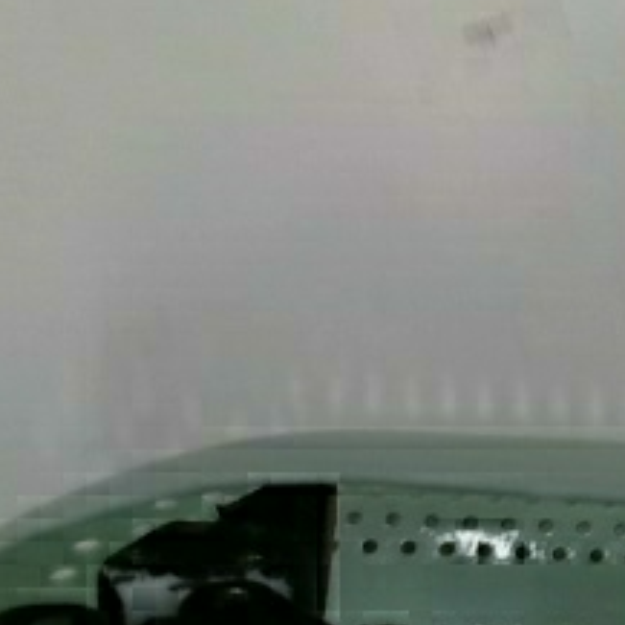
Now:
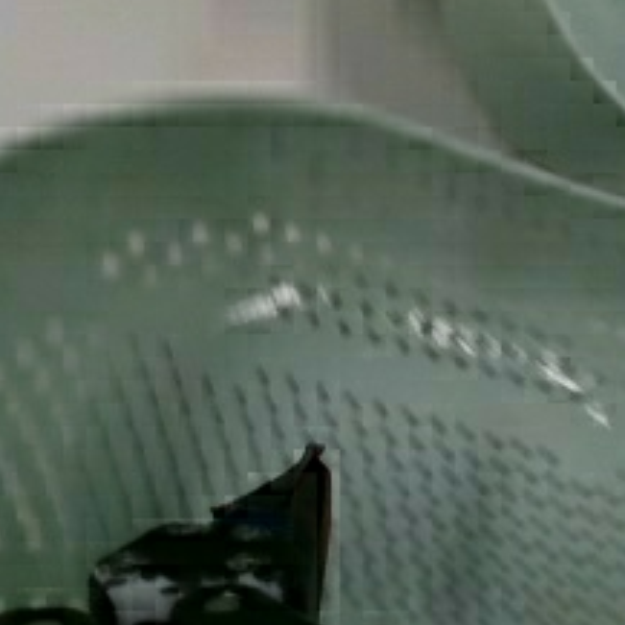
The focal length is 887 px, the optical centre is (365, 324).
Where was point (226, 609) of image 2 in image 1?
on the gripper
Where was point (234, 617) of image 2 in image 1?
on the gripper
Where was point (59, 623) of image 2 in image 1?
on the gripper
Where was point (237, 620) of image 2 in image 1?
on the gripper
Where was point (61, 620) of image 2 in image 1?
on the gripper
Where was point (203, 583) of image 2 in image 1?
on the gripper
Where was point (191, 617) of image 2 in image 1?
on the gripper
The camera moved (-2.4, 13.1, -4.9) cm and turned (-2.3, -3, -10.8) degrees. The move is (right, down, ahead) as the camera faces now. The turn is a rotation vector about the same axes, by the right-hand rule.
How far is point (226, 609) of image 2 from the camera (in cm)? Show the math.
In image 1: it moves with the camera, so can't triangulate
Depth ≈ 9.9 cm
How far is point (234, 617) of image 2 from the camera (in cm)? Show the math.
In image 1: it moves with the camera, so can't triangulate
Depth ≈ 9.8 cm
